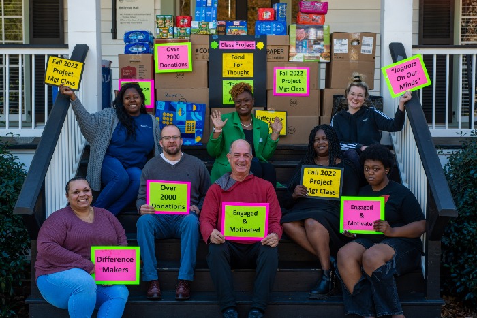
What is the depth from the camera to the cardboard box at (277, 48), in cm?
602.0
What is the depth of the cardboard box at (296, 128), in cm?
607.8
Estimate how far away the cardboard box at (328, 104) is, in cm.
605.5
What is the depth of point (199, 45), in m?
6.00
